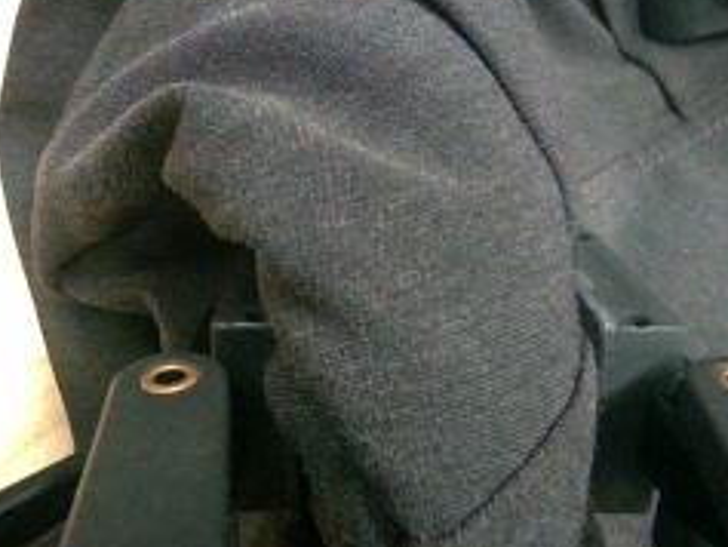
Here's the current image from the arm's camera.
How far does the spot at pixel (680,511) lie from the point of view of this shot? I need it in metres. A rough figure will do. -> 0.07
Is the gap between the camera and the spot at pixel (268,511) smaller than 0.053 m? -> no
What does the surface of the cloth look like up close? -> It has a fine, slightly mottled weave with a heathered look.
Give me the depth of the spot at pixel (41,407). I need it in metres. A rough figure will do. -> 0.14
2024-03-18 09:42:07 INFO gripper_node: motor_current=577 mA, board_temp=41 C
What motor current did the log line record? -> The log line recorded a motor current of 577 mA.
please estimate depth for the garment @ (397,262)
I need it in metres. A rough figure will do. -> 0.07
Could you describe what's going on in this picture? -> A dark grey piece of fabric, bunched and folded, fills most of the view. Dark gripper parts reach in from the bottom, and part of the cloth is raised between them. A bright, pale surface shows along the left edge.
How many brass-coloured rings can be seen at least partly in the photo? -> Two brass-coloured rings can be seen, one of them cut off by the right edge.
